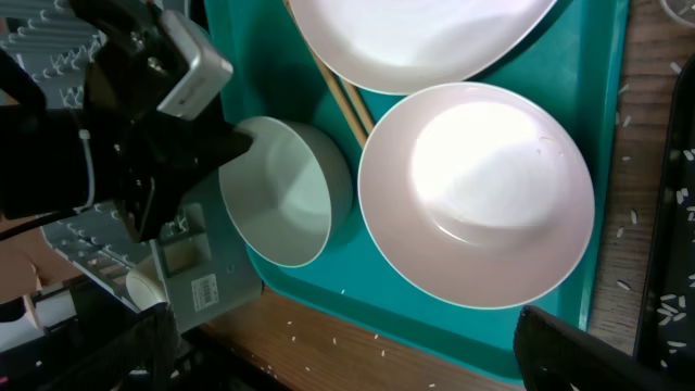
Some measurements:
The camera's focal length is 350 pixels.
**Depth comparison between the point at [632, 209] and the point at [265, 161]: which is farther?**
The point at [265, 161].

**Is it the point at [76, 27] or the point at [403, 38] that's farther from the camera?**
The point at [76, 27].

**The point at [265, 161] is how far from the point at [632, 209] in cm?**
About 26.7 cm.

**From this vantage point, how far off is the point at [198, 83] in cm?**
About 17.9 cm.

**Length of the straight line joining the point at [403, 38] and the point at [529, 27] in cm?**
About 7.7 cm.

